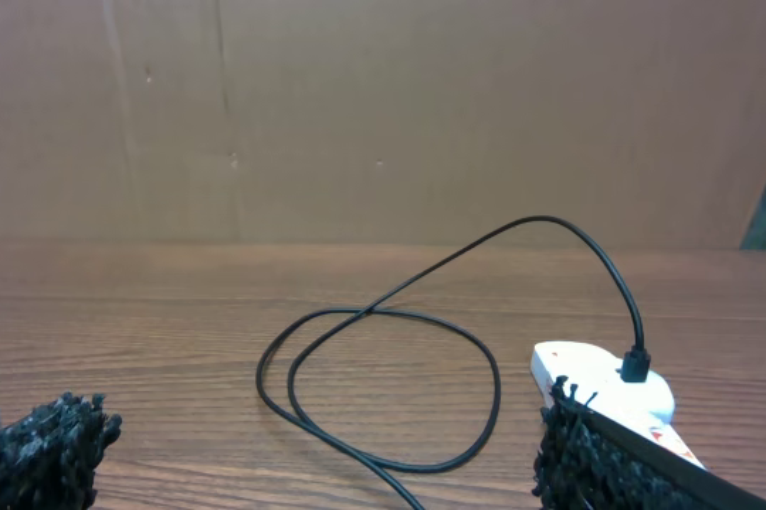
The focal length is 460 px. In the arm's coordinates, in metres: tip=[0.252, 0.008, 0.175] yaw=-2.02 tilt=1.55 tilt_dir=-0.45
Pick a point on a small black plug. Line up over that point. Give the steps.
Small black plug: at (634, 369)
Going straight down, the gripper lands: below the picture
Error right in the picture ~ 0.190 m
Error up in the picture ~ 0.158 m
Picture right, in the arm's axes = (cos(yaw), sin(yaw)) = (cos(-2.02), sin(-2.02)) = (-0.434, -0.901)
Picture up, in the arm's axes = (-sin(yaw), cos(yaw)) = (0.901, -0.434)
Move = error right * picture right + error up * picture up = 0.190 * (-0.434, -0.901) + 0.158 * (0.901, -0.434) = (0.060, -0.240) m
Target = tip + move = (0.252, 0.008) + (0.060, -0.240) = (0.312, -0.232) m
Distance to move = sqrt(0.060**2 + (-0.240)**2) = 0.247 m
Lined up to begin with (within 0.02 m)? 0.247 >= 0.02, so no
